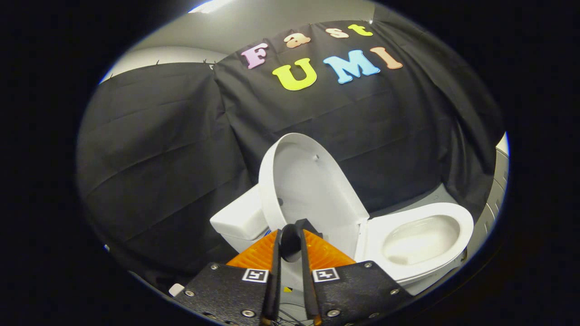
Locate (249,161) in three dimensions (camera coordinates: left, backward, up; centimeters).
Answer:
(35.1, -113.4, 6.4)

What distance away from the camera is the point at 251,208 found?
9.16 inches

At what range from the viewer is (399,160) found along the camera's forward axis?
90.8 centimetres

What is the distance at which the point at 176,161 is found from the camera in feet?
2.248

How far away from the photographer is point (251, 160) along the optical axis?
1128 mm

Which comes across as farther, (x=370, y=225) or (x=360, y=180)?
(x=360, y=180)

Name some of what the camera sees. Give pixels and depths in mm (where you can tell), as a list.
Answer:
- tank [240,219]: 202 mm
- toilet lid [308,190]

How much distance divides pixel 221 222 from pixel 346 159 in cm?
94.5

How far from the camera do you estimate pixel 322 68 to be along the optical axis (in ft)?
2.922

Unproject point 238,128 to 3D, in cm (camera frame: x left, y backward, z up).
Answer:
(44.7, -109.1, 37.3)

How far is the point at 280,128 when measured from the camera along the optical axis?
3.462 feet

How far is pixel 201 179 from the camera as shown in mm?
812

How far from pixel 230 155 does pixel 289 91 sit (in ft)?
2.322

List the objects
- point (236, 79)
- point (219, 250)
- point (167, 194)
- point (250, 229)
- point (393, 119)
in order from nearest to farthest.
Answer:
point (250, 229) < point (167, 194) < point (219, 250) < point (393, 119) < point (236, 79)

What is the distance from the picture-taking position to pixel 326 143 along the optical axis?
3.298ft

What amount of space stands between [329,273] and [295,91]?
117.2 cm

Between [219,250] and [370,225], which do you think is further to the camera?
[219,250]

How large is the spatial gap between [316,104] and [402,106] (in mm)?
679
